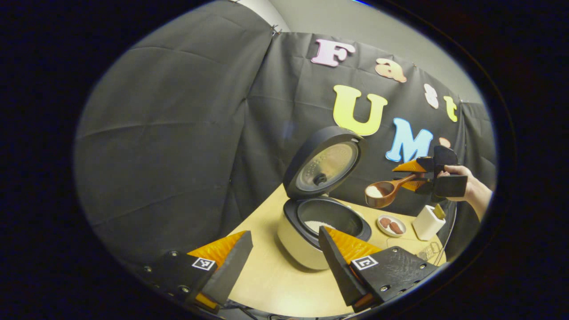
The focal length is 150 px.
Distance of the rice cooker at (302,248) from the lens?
30.8 cm.

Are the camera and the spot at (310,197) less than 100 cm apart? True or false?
True.

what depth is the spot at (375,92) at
68.3 cm.

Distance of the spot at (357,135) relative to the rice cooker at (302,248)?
36.4 cm.

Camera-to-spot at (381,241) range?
47.4 cm.

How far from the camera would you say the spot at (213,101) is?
59.9 cm.

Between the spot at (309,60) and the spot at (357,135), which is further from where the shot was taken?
The spot at (309,60).

